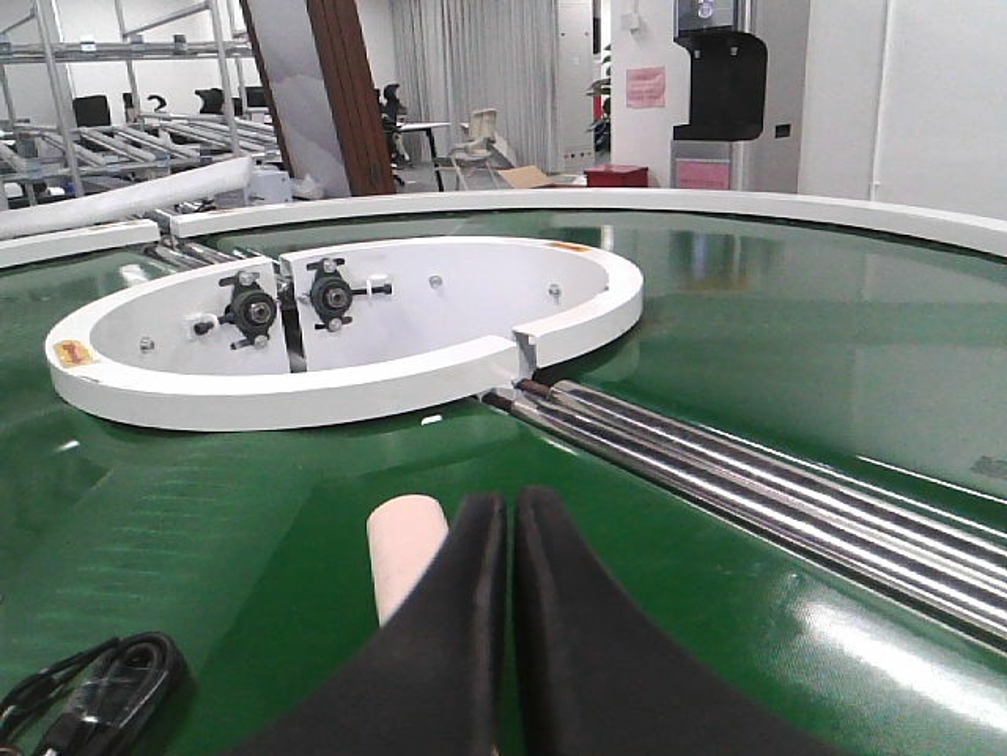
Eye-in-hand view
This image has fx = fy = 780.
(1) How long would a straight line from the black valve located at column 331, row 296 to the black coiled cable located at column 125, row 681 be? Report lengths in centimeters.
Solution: 81.0 centimeters
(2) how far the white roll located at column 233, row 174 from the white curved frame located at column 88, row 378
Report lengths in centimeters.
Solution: 137.3 centimeters
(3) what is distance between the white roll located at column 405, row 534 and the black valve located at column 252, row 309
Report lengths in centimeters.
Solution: 74.5 centimeters
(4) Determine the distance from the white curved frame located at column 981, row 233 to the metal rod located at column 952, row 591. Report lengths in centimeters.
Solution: 83.9 centimeters
